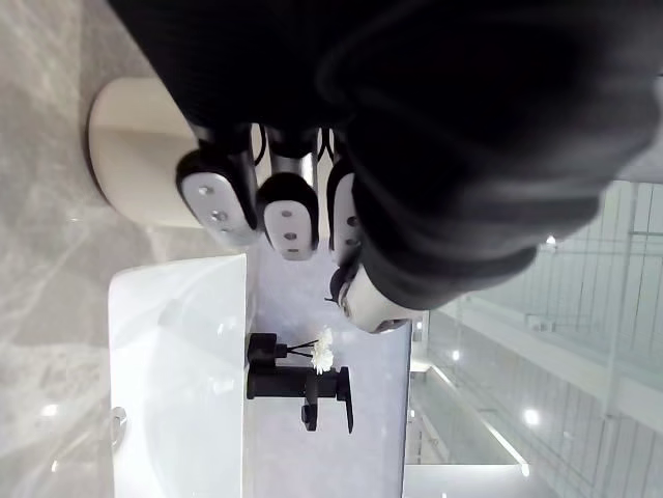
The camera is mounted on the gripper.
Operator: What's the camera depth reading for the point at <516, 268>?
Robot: ~7.7 cm.
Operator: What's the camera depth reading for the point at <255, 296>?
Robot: ~61.1 cm.
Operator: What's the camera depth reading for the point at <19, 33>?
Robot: ~9.7 cm.
